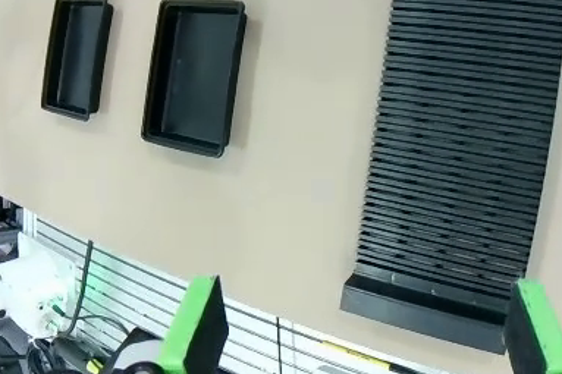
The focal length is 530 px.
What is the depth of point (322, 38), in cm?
58.9
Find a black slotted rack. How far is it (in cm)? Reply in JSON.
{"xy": [470, 81], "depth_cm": 50.3}
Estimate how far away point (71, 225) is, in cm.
78.2
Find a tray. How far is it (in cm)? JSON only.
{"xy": [200, 33], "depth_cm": 65.8}
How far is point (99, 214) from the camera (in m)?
0.750
